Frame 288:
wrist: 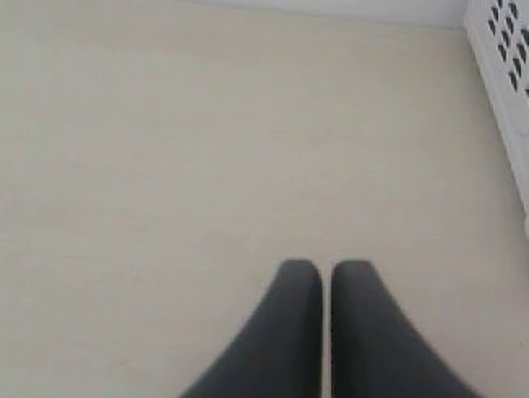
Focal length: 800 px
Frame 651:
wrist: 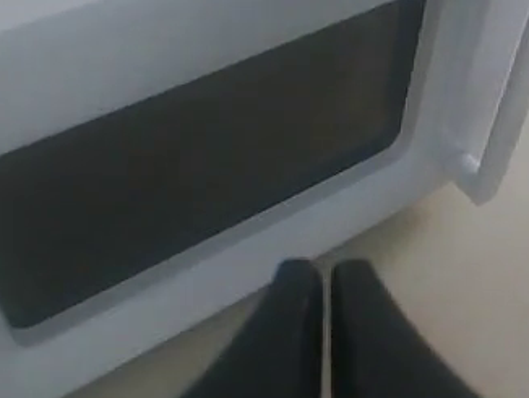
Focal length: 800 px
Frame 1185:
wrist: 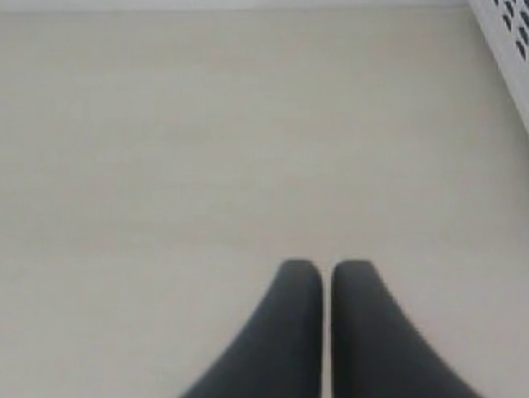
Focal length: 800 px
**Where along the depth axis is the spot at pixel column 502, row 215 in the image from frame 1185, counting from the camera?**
17.2 inches.

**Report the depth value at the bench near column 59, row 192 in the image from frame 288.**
17.9 inches.

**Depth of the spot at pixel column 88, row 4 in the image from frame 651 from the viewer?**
10.4 inches.

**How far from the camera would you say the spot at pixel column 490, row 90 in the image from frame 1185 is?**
21.7 inches.

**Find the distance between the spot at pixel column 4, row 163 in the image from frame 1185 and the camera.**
20.0 inches.

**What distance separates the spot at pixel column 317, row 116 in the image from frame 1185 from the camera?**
21.1 inches.

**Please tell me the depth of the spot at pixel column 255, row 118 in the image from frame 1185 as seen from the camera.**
21.1 inches.

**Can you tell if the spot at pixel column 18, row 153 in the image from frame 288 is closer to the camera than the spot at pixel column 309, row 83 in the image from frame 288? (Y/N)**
Y.

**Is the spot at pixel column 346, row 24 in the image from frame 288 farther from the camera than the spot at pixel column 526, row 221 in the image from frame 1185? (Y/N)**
Y.

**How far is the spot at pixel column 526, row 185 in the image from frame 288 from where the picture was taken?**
17.5 inches.

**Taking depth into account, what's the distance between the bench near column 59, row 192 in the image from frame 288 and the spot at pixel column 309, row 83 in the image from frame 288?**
8.2 inches.

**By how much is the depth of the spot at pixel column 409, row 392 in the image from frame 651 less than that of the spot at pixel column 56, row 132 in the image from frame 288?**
16.7 inches.

